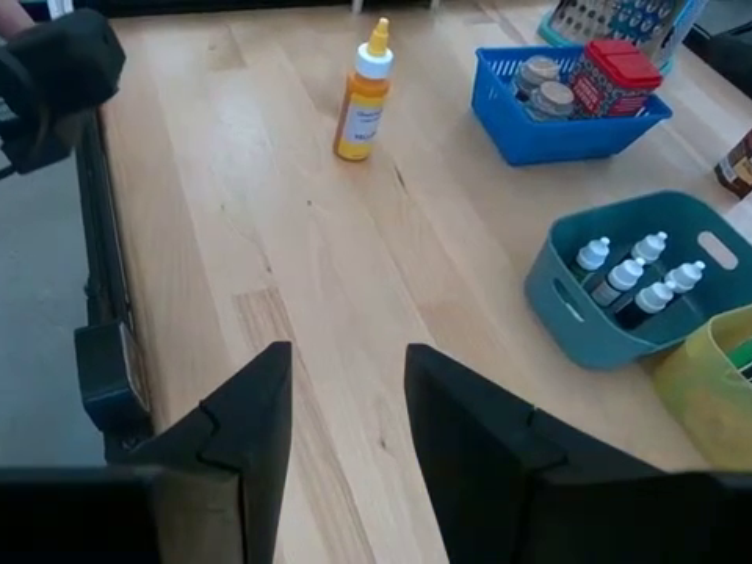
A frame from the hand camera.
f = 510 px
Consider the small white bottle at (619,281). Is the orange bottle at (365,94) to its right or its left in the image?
left
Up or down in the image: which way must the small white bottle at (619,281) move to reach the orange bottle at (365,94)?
up
